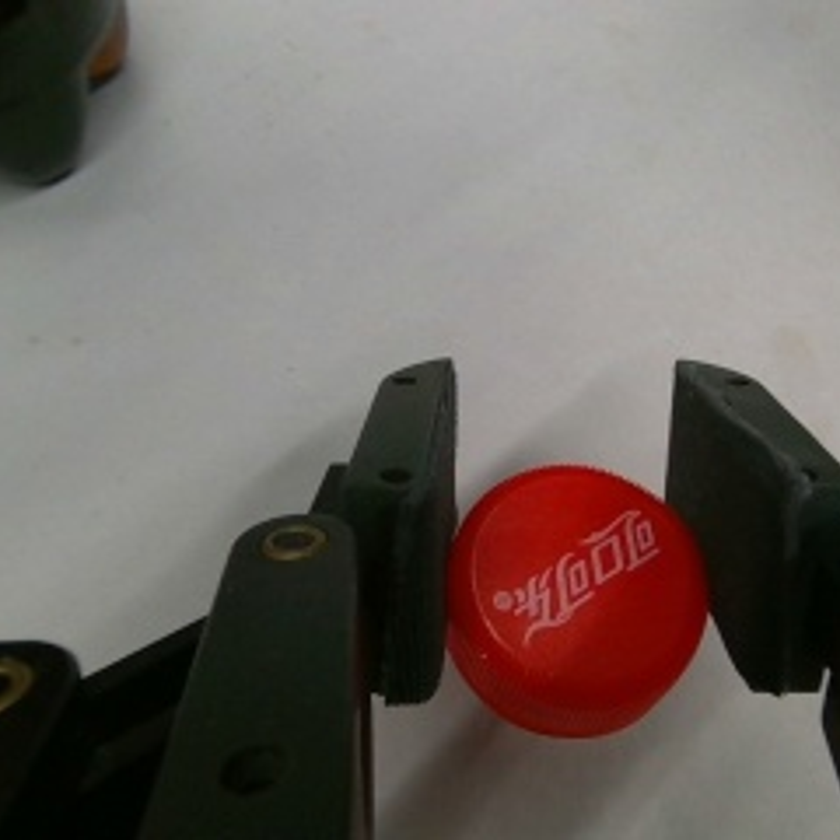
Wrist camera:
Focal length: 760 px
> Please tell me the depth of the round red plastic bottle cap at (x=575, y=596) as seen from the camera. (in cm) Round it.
9 cm
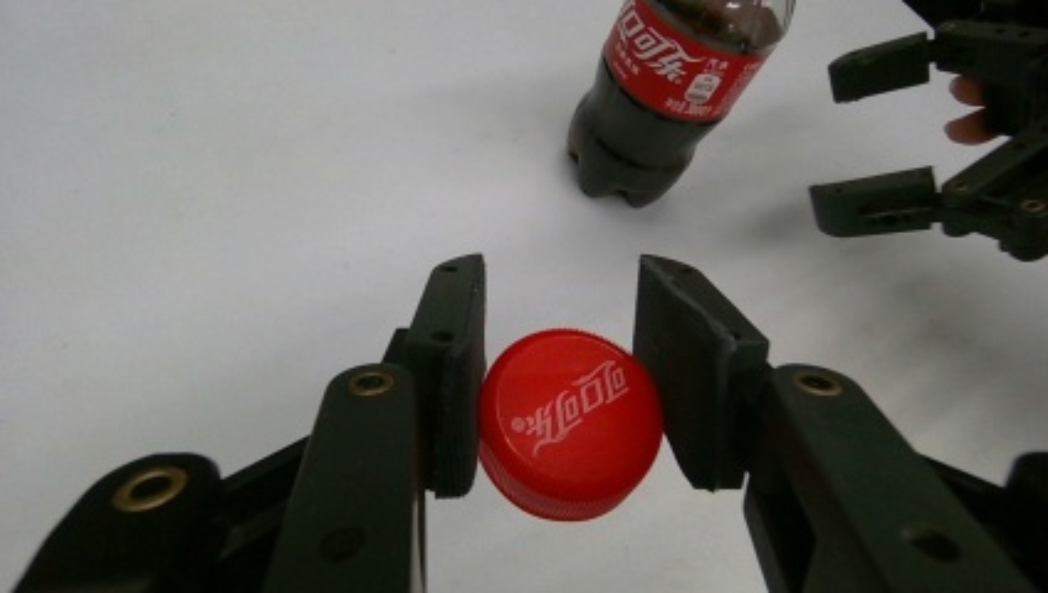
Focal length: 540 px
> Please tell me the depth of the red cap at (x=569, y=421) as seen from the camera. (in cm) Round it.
9 cm
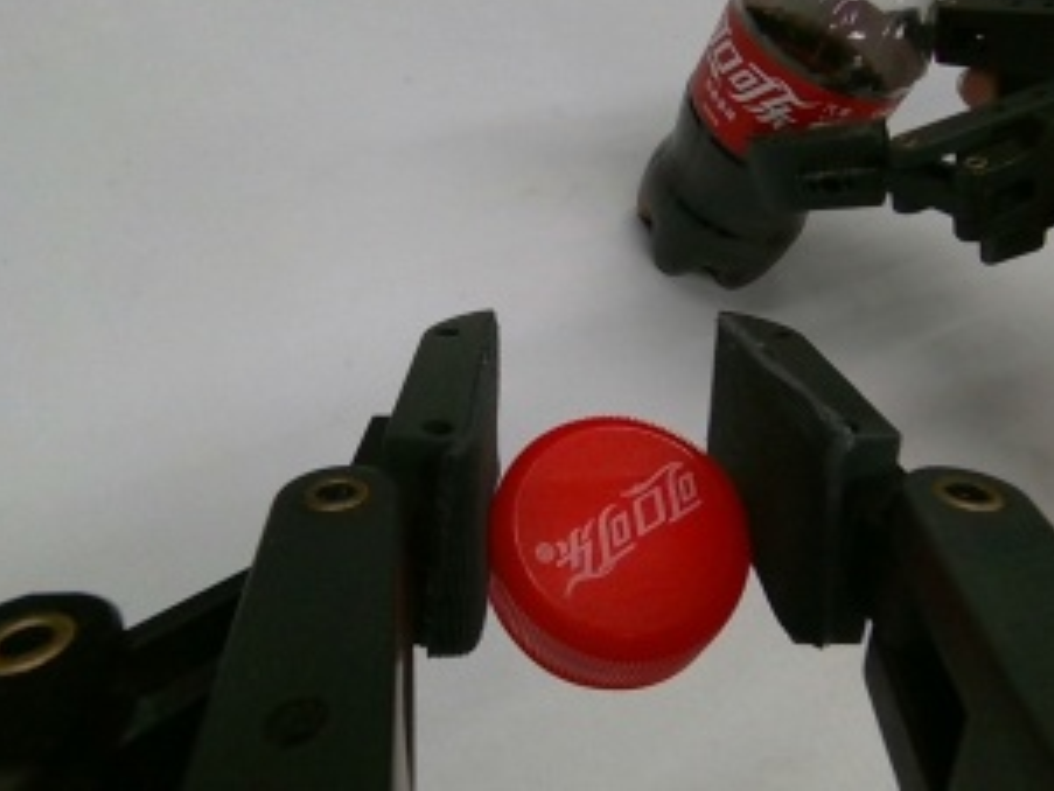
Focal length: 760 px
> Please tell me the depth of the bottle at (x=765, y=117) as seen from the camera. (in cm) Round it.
23 cm
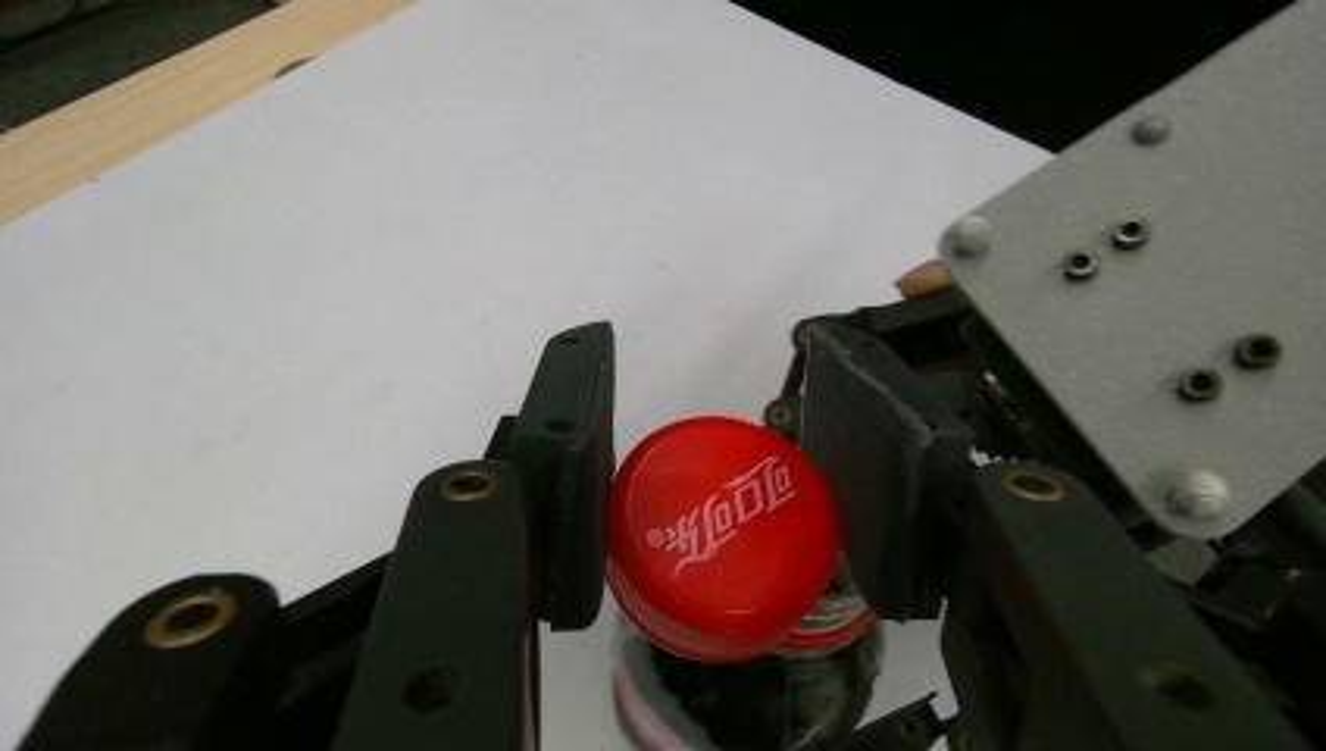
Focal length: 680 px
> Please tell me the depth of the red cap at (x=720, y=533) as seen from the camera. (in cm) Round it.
9 cm
